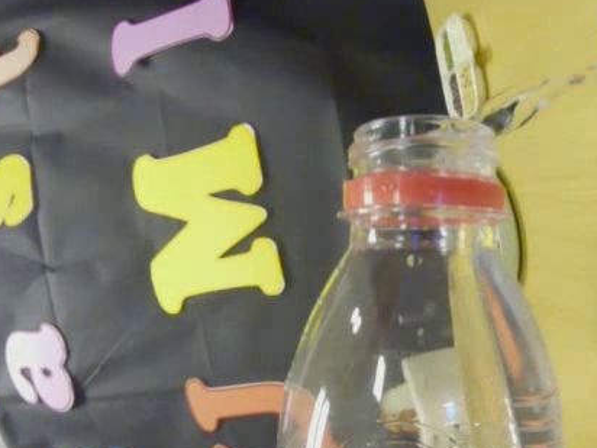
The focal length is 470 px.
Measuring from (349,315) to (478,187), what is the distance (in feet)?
0.11

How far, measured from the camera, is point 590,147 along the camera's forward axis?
287mm

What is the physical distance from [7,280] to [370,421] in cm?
126.3

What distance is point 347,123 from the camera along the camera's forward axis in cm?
82.6

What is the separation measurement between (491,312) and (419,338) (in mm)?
14

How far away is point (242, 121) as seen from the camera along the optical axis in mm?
878

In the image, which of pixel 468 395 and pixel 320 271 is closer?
pixel 468 395

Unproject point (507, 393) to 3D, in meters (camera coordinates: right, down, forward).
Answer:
(0.034, 0.032, 0.068)

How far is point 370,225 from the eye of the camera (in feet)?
0.28

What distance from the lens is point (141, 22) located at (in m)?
0.94

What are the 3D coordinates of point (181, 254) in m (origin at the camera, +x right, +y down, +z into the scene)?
(-0.231, 0.060, 0.919)

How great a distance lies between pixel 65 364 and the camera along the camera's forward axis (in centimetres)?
102.0

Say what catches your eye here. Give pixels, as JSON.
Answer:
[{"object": "thin clear stream", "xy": [551, 89]}, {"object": "clear plastic bottle", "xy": [422, 412]}]

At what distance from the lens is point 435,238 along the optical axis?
0.260ft

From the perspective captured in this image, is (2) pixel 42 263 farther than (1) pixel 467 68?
Yes

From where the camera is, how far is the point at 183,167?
91.3 centimetres

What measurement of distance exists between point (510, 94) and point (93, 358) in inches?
40.03
